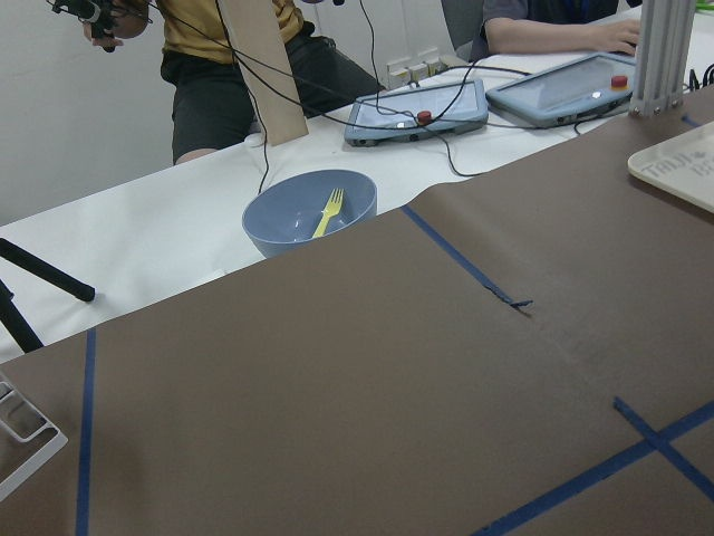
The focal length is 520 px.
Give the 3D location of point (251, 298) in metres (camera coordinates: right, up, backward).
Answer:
(-0.117, -0.031, -0.574)

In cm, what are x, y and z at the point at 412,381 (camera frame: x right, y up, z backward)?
(4.6, -9.4, -44.0)

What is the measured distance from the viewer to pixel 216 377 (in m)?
0.49

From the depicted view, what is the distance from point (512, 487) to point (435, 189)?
0.40 meters

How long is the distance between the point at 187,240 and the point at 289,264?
0.37m

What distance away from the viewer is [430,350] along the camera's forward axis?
464mm

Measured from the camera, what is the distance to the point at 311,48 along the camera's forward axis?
1.42 meters

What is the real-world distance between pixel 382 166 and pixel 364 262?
44.1 centimetres

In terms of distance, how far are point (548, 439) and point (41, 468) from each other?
0.42m

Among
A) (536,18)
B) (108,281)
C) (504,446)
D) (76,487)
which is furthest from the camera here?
(536,18)

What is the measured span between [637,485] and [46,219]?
1175 millimetres

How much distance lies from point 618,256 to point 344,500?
1.145 ft

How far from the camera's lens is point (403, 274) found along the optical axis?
55.5 cm

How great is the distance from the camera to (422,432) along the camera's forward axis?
1.311 ft

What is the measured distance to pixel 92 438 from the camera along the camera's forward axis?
0.46 metres

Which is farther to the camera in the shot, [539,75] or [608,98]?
[539,75]

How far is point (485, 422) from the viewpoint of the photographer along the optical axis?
39.5 cm

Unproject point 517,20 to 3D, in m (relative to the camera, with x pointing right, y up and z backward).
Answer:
(0.411, 0.645, -1.335)

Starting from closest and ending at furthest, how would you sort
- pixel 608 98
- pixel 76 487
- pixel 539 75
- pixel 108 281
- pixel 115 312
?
pixel 76 487, pixel 115 312, pixel 108 281, pixel 608 98, pixel 539 75

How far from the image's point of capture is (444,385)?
0.43 meters

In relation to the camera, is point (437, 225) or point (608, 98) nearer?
point (437, 225)

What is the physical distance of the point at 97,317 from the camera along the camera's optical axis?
0.78 metres
